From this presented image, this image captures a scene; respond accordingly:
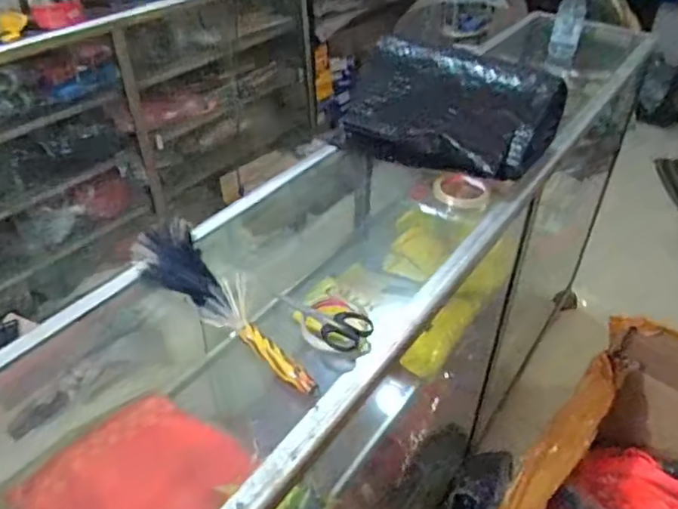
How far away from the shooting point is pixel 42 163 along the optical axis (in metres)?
1.913

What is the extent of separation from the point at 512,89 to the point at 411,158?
0.211 m

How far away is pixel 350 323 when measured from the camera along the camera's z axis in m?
0.708

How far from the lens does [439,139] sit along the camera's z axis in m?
1.038

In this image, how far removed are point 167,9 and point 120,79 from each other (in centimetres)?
34.2

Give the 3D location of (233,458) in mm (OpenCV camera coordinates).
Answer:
(-131, 255, 740)

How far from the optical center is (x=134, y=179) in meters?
2.176

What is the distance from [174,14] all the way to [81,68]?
1.462ft

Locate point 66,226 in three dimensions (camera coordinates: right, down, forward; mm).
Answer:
(-945, -96, 2059)

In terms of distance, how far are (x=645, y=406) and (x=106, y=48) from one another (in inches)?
70.15

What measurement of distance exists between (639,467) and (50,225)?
6.074 feet

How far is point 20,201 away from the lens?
74.63 inches

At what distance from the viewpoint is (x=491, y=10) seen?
2492 mm

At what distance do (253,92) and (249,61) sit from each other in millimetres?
149

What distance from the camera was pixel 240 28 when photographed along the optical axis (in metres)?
2.339

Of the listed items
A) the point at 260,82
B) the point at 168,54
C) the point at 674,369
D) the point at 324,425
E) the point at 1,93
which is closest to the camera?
the point at 324,425

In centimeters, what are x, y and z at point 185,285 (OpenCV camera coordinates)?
(-20.4, 4.2, 78.5)

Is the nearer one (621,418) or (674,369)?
(674,369)

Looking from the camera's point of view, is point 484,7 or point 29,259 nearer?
point 29,259

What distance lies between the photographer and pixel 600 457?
1103 mm

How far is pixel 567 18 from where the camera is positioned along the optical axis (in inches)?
60.08

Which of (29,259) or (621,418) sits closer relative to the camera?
(621,418)

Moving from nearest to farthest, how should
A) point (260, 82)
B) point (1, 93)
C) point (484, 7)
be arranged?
point (1, 93) → point (484, 7) → point (260, 82)
